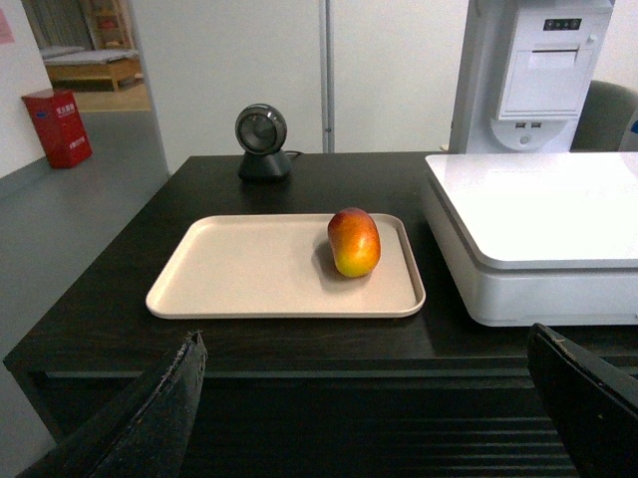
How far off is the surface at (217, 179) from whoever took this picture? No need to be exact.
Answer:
74 cm
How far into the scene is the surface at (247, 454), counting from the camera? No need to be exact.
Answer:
42 cm
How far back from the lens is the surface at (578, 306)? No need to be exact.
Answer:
36 cm
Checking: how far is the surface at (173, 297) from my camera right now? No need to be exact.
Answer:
45 cm
